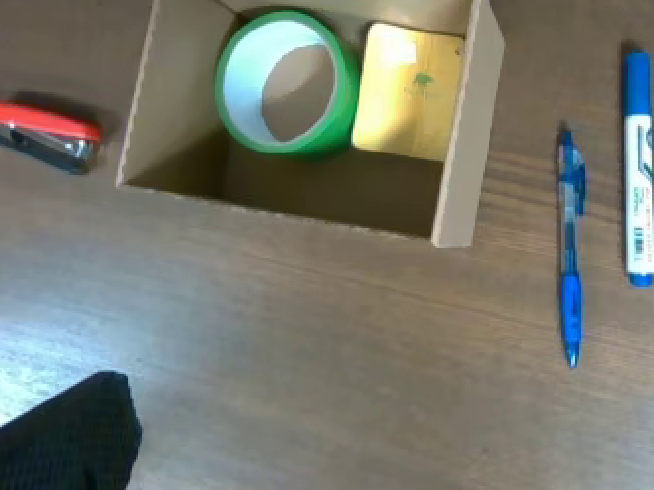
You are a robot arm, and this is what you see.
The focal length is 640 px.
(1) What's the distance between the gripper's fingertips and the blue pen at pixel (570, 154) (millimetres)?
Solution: About 317 mm.
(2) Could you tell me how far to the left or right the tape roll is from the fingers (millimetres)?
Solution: Left: 95 mm.
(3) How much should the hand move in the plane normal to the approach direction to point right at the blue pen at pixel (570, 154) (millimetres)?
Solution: Right: 90 mm; down: 84 mm.
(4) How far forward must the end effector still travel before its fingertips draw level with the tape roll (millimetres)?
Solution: About 347 mm.
